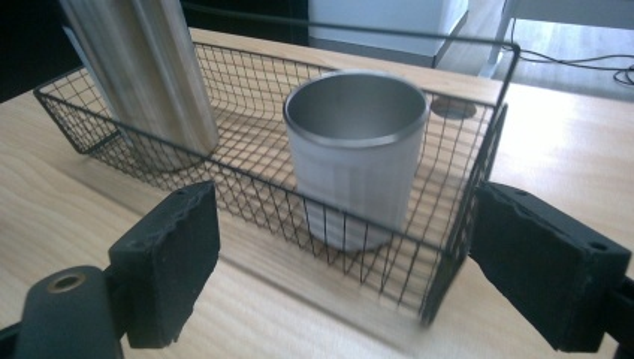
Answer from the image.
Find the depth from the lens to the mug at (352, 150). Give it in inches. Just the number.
6.8
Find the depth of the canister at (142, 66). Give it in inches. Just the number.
9.9
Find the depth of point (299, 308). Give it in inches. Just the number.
8.4
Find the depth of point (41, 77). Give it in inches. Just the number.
38.1
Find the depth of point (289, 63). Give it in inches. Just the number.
19.0
